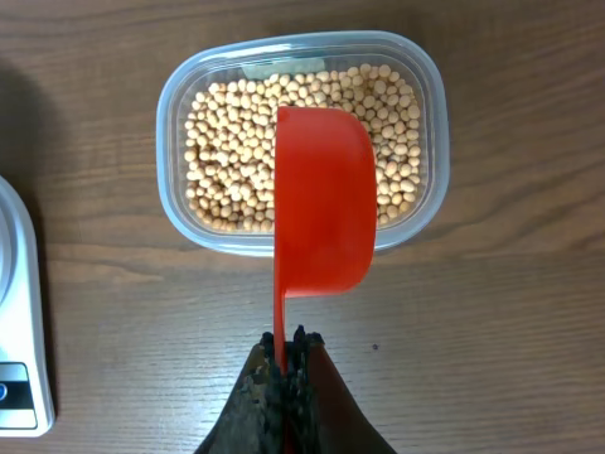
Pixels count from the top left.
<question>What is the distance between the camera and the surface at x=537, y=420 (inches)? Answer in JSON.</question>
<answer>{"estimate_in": 11.2}</answer>
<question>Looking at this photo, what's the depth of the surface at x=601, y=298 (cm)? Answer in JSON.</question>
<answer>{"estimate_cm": 28.0}</answer>
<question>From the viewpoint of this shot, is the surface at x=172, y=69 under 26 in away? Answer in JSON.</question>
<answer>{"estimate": true}</answer>
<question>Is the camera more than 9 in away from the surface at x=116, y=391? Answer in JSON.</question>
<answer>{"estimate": true}</answer>
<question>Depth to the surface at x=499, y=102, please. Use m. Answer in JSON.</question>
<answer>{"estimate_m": 0.284}</answer>
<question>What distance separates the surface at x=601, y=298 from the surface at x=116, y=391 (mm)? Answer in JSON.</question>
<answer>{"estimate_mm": 353}</answer>
